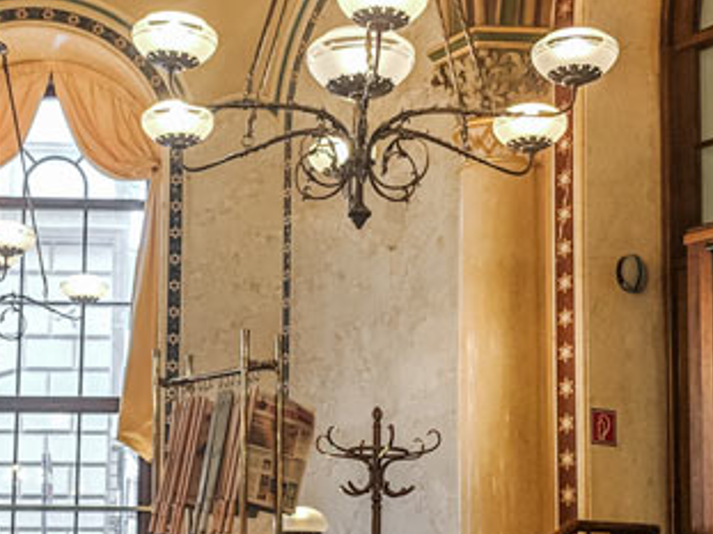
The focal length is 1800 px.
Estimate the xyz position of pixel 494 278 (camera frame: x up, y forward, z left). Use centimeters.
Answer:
(-6, 904, -68)

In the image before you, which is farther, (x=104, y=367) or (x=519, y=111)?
(x=104, y=367)

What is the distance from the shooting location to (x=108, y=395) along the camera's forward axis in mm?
12884

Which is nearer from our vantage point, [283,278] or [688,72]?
[688,72]

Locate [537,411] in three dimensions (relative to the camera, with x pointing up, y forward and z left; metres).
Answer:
(-0.71, 8.99, -0.89)

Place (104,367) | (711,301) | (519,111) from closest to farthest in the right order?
(519,111)
(711,301)
(104,367)

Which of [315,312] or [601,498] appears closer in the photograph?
[601,498]

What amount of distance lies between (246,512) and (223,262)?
6991 millimetres

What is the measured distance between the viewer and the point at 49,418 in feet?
42.1

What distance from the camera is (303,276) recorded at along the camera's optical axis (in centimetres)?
1206

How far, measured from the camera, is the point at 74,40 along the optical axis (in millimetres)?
12672

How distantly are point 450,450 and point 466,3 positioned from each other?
260 cm

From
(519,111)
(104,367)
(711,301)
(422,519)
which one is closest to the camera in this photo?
(519,111)

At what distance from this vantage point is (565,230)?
908 cm

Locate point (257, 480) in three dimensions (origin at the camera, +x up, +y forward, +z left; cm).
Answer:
(-65, 553, 30)

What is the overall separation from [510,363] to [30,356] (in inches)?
197

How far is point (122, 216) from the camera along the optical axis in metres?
13.1

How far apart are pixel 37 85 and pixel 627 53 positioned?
207 inches

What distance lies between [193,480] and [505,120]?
1.93 meters

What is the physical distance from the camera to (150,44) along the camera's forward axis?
629 centimetres

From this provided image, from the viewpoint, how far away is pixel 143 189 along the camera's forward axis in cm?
1320

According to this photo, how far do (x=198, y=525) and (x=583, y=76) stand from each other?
206 centimetres

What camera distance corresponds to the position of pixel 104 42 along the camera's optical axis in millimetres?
12595
